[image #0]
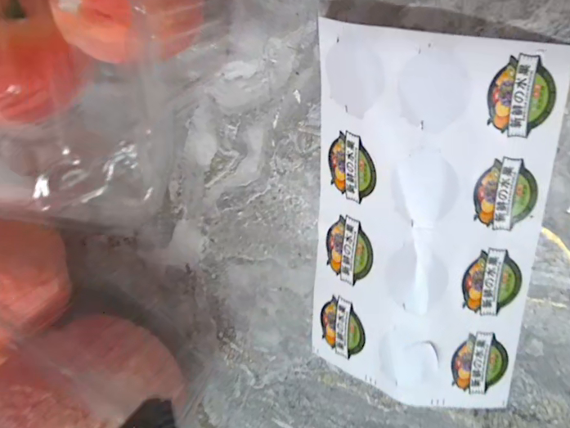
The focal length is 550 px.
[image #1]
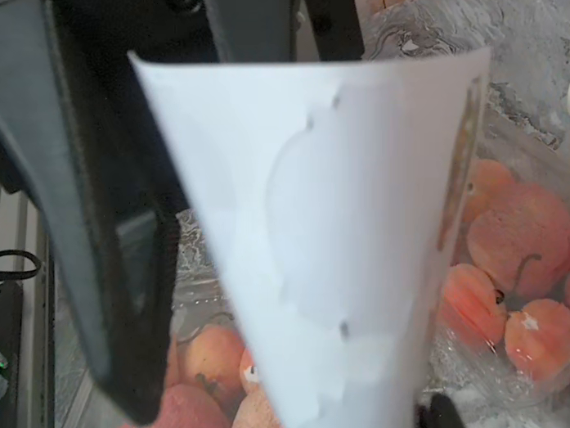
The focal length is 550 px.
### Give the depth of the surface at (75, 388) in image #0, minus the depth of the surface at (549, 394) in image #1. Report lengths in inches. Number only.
-3.8

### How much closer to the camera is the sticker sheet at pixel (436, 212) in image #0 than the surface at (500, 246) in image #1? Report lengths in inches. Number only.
5.8

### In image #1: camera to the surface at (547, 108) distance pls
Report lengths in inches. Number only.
17.9

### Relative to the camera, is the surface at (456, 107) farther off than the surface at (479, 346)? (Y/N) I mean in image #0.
N

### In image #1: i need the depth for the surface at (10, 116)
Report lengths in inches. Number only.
4.2

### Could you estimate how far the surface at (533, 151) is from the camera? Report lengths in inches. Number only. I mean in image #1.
16.7

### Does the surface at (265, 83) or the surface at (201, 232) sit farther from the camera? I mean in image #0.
surface at (201, 232)

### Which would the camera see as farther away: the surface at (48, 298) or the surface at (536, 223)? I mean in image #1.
surface at (48, 298)

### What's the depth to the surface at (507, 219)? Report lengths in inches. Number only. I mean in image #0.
6.5

